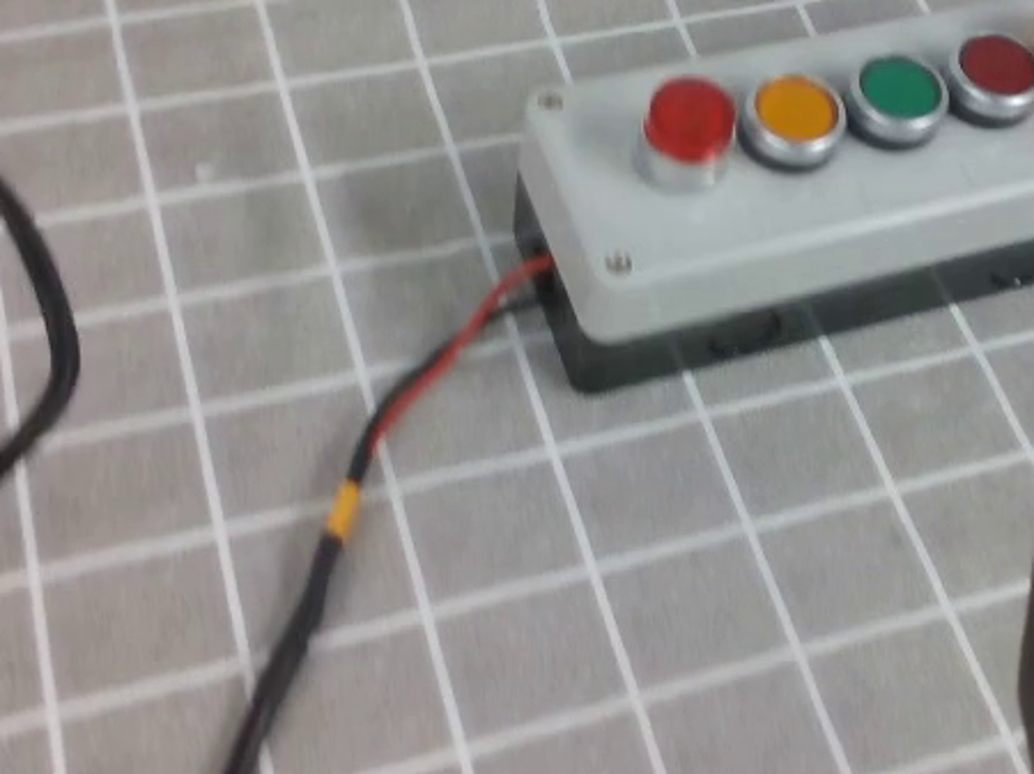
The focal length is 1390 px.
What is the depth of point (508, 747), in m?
0.366
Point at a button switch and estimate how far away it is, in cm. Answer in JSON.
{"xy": [685, 145], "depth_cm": 37.0}
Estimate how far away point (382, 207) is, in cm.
45.0
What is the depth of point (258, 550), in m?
0.385
